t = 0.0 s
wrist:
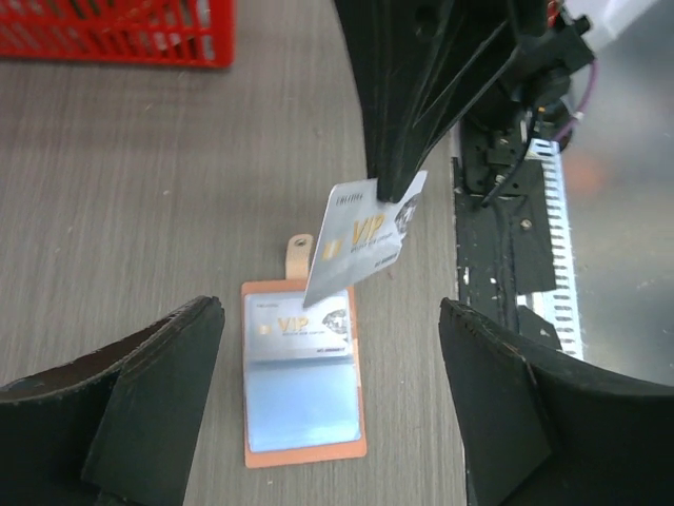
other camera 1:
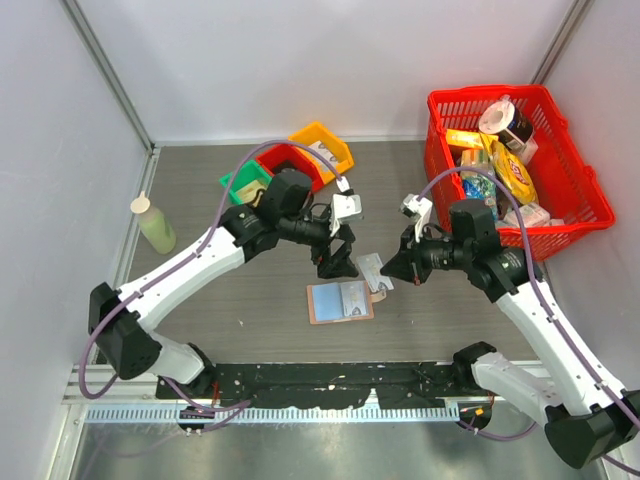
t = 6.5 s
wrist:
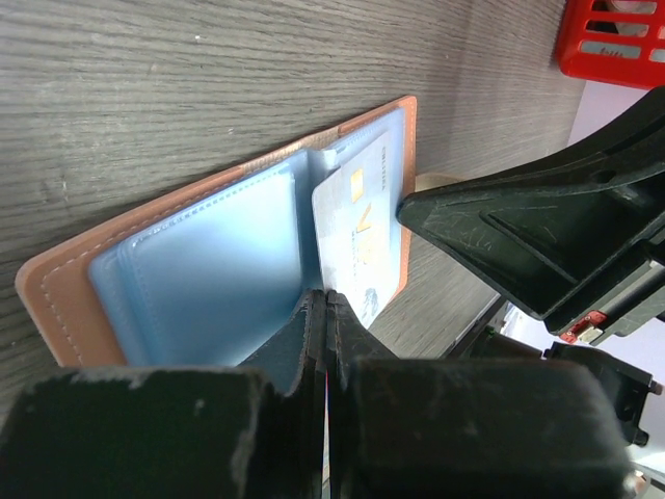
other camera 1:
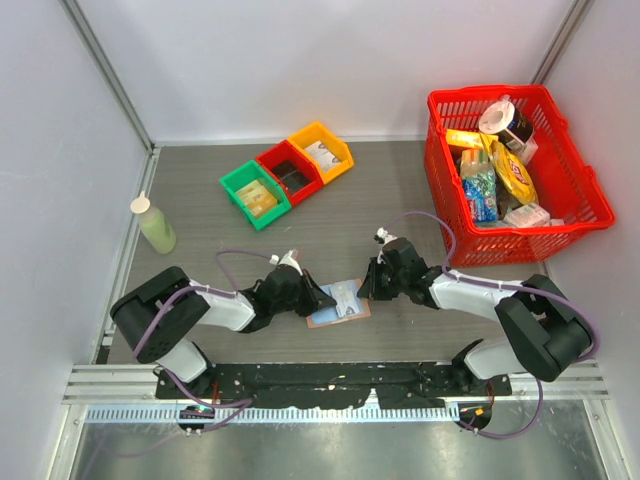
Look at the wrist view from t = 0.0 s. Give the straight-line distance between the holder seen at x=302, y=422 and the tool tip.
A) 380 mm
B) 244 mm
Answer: B
